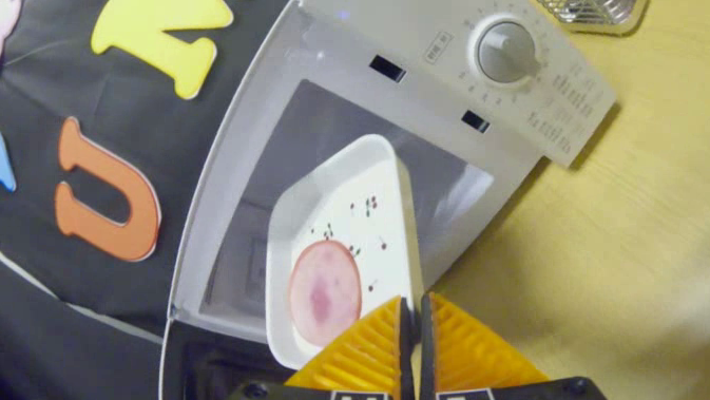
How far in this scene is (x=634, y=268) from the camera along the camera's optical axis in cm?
16.8

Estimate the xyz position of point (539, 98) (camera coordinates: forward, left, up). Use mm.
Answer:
(181, -115, 71)

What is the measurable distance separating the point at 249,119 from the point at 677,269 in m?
0.296

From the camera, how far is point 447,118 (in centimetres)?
21.6

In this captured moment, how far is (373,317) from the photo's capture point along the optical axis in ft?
0.420

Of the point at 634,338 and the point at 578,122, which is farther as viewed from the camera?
the point at 578,122

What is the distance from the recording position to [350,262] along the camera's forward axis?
0.210 m

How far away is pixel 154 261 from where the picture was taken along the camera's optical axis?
30.04 inches

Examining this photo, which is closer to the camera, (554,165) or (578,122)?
(578,122)

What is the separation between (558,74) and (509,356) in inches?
7.37

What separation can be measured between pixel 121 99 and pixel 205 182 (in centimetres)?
55.4

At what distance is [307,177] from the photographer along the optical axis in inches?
10.17

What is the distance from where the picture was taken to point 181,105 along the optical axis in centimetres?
57.5

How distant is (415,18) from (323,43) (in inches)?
2.17

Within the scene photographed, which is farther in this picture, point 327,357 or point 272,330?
point 272,330

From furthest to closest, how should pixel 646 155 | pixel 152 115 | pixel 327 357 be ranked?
pixel 152 115, pixel 646 155, pixel 327 357

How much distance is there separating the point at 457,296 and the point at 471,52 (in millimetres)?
259

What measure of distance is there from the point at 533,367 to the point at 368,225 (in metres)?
0.140

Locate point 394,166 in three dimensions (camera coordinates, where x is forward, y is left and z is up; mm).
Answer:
(184, -21, 21)

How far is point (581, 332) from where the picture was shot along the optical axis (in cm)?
18.5

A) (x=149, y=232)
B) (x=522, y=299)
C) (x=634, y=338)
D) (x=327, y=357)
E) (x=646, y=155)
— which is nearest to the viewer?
(x=327, y=357)

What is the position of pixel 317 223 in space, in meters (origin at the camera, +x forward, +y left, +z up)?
(0.266, 0.030, -0.021)

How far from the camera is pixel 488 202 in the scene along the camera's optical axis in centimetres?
28.1
